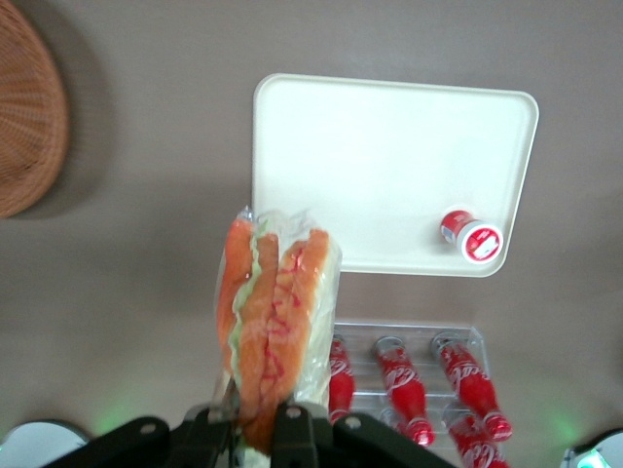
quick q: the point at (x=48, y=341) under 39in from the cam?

yes

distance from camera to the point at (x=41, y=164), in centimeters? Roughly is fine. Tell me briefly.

The distance from the camera to the point at (x=41, y=164) is 48cm.

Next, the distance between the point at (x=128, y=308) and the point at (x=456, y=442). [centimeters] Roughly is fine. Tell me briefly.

From the point at (x=128, y=308) to the point at (x=456, y=442) it is 51cm.

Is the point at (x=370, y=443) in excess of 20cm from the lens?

no

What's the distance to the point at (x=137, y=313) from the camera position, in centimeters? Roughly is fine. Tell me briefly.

Measured from the camera, the point at (x=137, y=313) is 58cm away.

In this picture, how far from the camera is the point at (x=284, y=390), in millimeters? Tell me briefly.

In camera coordinates, the point at (x=284, y=390) has a depth of 125mm.

